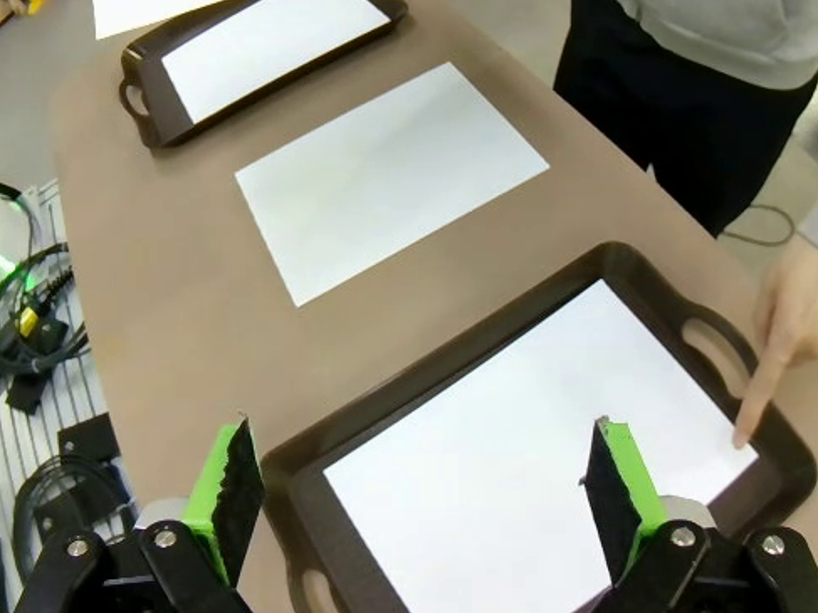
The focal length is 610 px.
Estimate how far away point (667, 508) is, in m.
0.100
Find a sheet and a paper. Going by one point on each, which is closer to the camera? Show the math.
Sheet: at (293, 27), depth ≈ 81.6 cm
Paper: at (363, 187), depth ≈ 64.7 cm
Compare the depths: 64.7 < 81.6
Closer: paper
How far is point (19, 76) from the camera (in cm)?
266.5
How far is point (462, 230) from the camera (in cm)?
59.8
